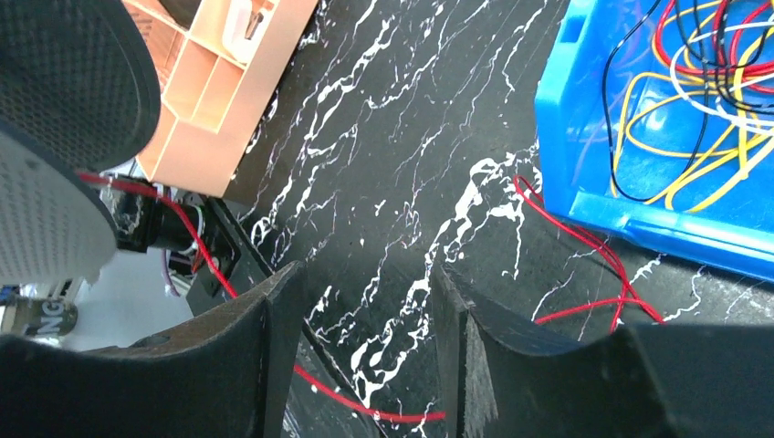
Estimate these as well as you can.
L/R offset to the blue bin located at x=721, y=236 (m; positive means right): +0.15
